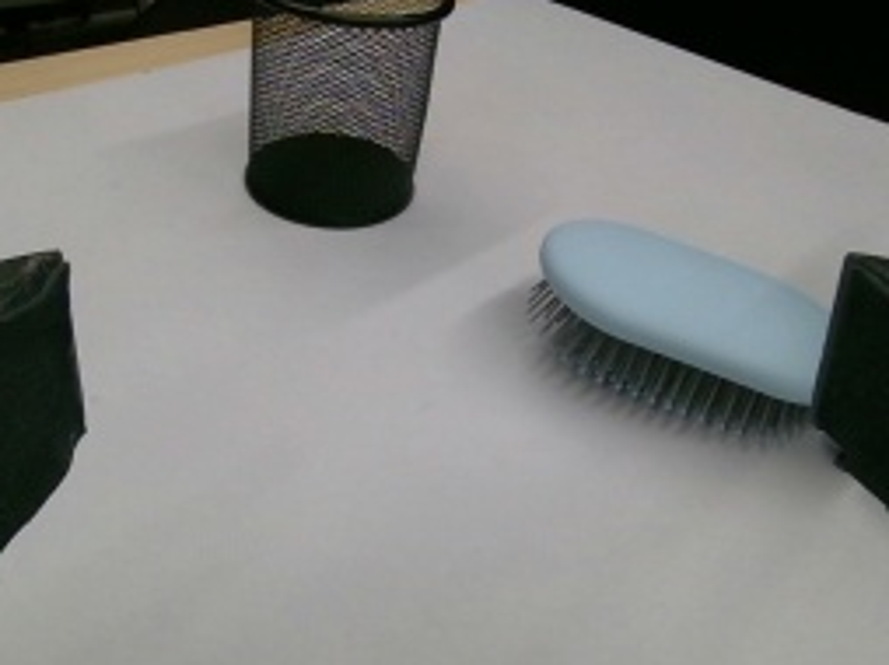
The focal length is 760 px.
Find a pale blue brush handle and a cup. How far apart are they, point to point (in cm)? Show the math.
Pale blue brush handle: at (673, 299), depth ~ 27.0 cm
Cup: at (355, 180), depth ~ 33.6 cm
Gap in the image plane ~ 12.7 cm
Depth gap = 33.6 - 27.0 = 6.6 cm
Straight-line distance = sqrt(gap in the image plane**2 + depth gap**2) = sqrt(12.7**2 + 6.6**2) = 14.3 cm
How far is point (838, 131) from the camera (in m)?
0.527
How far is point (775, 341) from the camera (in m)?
0.258
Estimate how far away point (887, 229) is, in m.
0.417
